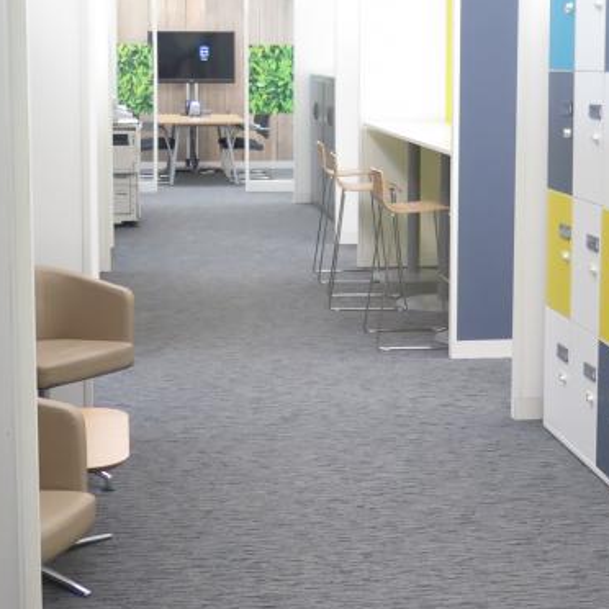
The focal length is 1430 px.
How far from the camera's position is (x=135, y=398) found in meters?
6.18

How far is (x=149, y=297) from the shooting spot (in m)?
8.55

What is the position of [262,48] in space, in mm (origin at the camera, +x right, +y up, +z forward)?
(-434, 2652, 14683)

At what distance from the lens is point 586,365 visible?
5.09 metres

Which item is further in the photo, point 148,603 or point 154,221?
point 154,221

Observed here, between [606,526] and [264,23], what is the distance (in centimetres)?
1115

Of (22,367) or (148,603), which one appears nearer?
(22,367)

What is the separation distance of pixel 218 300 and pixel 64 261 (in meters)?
3.01

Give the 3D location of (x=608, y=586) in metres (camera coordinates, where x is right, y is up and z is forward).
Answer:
(0.85, -0.79, 4.03)

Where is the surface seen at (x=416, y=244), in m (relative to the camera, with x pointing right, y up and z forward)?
(0.72, 0.38, 9.13)

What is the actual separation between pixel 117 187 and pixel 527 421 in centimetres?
647

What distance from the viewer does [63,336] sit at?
16.0 ft

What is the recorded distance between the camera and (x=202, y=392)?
20.6ft

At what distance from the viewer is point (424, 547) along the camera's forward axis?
4354 millimetres

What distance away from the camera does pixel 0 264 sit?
2.43 metres

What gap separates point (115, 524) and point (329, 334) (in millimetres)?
3004

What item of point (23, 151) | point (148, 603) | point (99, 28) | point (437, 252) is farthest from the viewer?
point (99, 28)

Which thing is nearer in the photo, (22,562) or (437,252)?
(22,562)

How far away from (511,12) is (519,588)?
3.14 meters

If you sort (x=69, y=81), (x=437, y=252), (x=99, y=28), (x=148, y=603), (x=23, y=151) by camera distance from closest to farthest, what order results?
(x=23, y=151)
(x=148, y=603)
(x=69, y=81)
(x=437, y=252)
(x=99, y=28)

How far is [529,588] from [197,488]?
1.36 meters

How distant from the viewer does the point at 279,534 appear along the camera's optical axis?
449cm

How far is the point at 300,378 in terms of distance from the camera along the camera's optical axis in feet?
21.3
